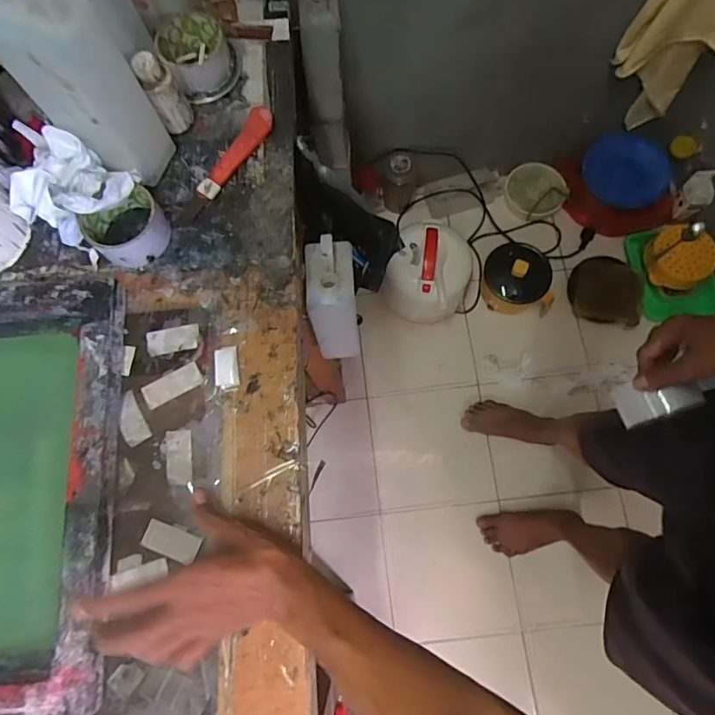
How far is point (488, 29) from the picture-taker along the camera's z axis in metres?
1.10

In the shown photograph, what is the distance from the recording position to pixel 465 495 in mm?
1231

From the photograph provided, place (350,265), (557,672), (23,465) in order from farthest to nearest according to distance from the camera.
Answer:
(557,672) → (350,265) → (23,465)

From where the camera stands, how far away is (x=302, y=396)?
52.4 cm

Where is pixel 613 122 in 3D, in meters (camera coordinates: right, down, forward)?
(0.665, -0.610, 1.280)

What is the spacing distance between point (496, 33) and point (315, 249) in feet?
2.82

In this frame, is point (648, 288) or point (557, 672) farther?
point (648, 288)

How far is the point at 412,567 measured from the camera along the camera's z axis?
3.946 feet

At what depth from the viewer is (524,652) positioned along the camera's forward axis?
111.8 cm

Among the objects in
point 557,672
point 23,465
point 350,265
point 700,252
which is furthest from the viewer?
point 700,252

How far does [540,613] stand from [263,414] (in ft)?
3.19

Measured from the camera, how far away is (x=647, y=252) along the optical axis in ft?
4.51

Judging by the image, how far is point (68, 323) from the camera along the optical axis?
1.774 feet

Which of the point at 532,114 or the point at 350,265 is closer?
the point at 350,265

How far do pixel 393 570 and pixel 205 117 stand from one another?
104.7cm

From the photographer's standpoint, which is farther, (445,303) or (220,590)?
(445,303)

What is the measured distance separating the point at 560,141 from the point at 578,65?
0.605 feet

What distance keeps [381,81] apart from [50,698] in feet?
4.08

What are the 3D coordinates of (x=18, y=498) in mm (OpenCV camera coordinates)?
(-338, 141, 491)

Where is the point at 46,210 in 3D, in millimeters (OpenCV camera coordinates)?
(-355, -168, 562)

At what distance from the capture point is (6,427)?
507mm

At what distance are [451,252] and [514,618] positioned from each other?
34.35 inches

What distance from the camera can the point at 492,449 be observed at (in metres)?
1.26
